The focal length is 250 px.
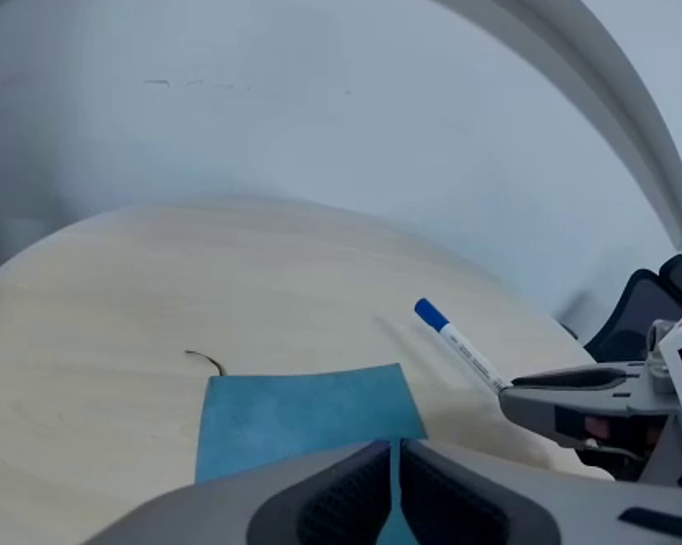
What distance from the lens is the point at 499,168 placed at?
0.62 metres

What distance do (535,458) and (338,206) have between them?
660 millimetres

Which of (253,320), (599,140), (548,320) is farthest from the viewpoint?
(599,140)

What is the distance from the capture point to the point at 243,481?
5.9 centimetres

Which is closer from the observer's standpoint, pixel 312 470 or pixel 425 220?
pixel 312 470

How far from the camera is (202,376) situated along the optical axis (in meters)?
0.18

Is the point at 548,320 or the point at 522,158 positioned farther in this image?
the point at 522,158

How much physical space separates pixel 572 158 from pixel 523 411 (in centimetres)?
93.6

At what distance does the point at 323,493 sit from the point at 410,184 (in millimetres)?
694

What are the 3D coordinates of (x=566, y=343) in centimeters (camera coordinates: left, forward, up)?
(-43.5, 34.3, -12.4)

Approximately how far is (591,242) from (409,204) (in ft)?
2.84

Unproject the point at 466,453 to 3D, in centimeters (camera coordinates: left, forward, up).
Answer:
(-4.4, 6.7, -6.6)

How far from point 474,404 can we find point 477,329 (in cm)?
14.8

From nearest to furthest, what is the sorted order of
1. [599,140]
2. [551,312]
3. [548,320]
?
1. [548,320]
2. [599,140]
3. [551,312]

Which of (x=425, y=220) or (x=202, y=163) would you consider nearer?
(x=202, y=163)

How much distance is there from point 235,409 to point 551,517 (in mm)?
182

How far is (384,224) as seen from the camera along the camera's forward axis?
2.171 feet

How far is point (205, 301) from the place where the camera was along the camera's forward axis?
25.6 centimetres

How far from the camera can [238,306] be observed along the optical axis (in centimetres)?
25.9

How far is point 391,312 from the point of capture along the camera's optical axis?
0.998ft

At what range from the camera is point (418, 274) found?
1.393ft

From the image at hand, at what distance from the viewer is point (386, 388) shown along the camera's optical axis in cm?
19.2

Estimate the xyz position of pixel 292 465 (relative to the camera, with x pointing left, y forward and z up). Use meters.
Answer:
(0.020, 0.070, -0.064)
